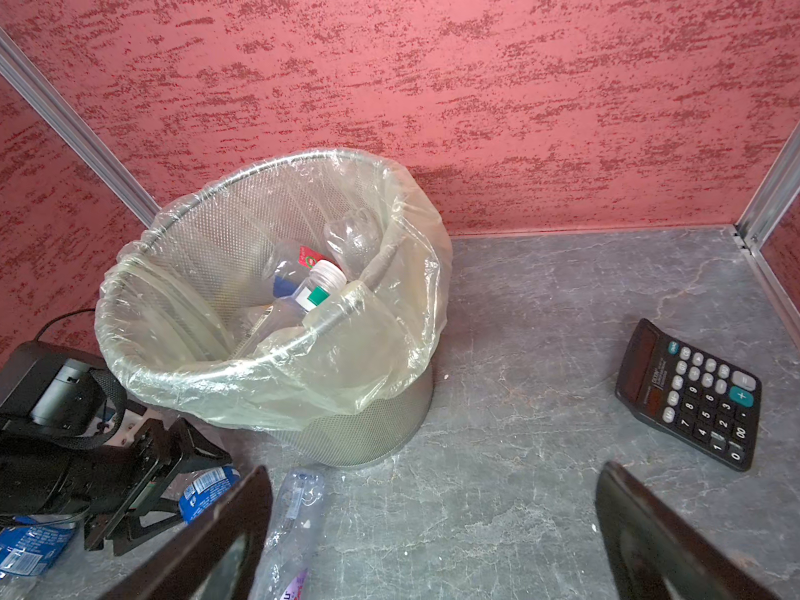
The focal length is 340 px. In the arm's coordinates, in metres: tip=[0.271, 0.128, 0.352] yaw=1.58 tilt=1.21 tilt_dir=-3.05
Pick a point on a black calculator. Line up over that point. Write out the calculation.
Black calculator: pixel (686, 392)
Where the gripper would land: (500, 587)
Offset right in the picture ≈ 0.240 m
Offset up in the picture ≈ 0.165 m
Picture right, in the arm's axes = (cos(yaw), sin(yaw)) = (cos(1.58), sin(1.58)) = (-0.009, 1.000)
Picture up, in the arm's axes = (-sin(yaw), cos(yaw)) = (-1.000, -0.009)
Move = offset right × picture right + offset up × picture up = 0.240 × (-0.009, 1.000) + 0.165 × (-1.000, -0.009) = (-0.167, 0.239) m
Target = tip + move = (0.271, 0.128) + (-0.167, 0.239) = (0.104, 0.367) m
Distance to move = √((-0.167)² + 0.239²) = 0.292 m
Lined up before the move (within 0.02 m)? 0.292 ≥ 0.02, so no
